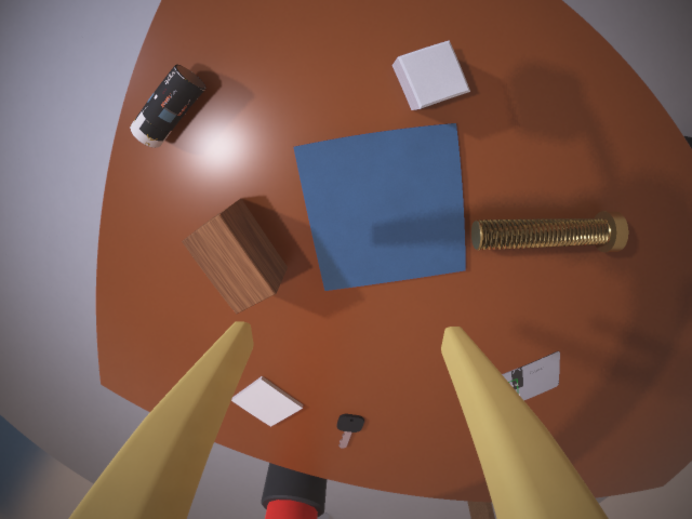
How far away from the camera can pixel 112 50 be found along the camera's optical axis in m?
0.845

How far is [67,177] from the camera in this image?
1.051 metres

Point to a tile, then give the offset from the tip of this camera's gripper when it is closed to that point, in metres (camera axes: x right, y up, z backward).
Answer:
(385,204), offset (0.024, 0.064, -0.087)

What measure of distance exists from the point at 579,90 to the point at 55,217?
1.823m

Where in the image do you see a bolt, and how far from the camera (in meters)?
(553, 233), 0.187 meters

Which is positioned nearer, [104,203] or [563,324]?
[104,203]

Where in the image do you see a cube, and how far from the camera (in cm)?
(430, 75), 14.8 cm

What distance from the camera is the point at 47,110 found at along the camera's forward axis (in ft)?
3.017

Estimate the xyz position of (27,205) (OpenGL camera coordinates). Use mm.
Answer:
(-1629, 274, -1102)

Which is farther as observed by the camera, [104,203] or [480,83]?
[104,203]

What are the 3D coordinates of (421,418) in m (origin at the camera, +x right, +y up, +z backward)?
(0.074, -0.158, -0.293)

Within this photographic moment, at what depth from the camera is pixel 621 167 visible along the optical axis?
186mm

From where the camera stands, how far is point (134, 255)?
0.752ft

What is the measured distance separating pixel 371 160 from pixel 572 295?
203mm

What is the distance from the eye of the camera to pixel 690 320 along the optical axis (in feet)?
0.805

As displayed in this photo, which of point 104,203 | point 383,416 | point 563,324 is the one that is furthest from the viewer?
point 383,416

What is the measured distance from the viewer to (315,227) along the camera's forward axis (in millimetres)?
212

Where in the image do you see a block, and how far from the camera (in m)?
[237,257], 0.185 m

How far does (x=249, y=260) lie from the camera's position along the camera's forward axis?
7.28 inches

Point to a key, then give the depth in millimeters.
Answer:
[349,426], 294 millimeters

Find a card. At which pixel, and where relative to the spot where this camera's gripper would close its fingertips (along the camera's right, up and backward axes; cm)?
(535, 376), offset (18.4, -8.5, -15.1)

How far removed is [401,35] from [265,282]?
0.562 feet

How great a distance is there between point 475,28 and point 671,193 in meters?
0.232
